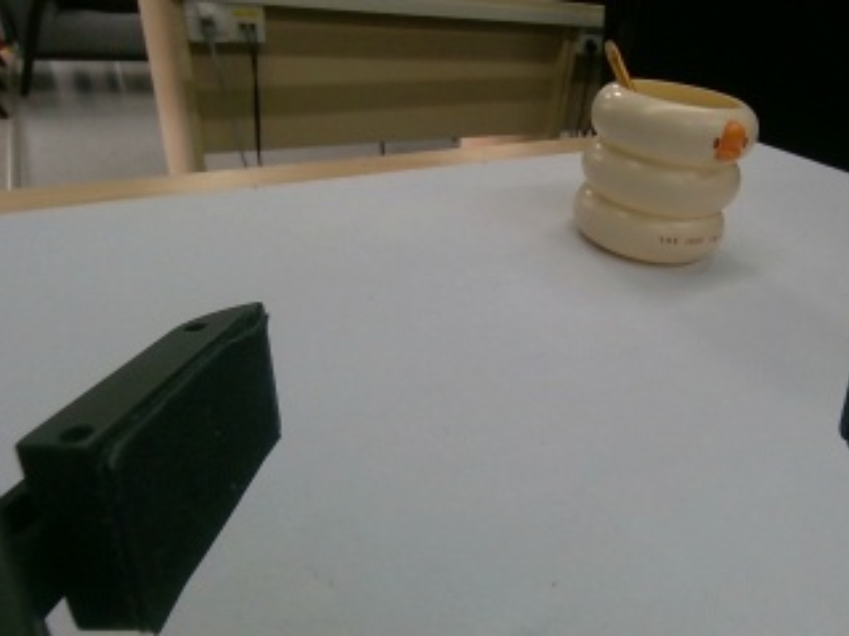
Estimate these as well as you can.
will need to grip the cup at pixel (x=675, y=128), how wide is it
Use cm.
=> 9.9 cm.
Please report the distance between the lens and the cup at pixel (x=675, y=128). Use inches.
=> 12.8 in.
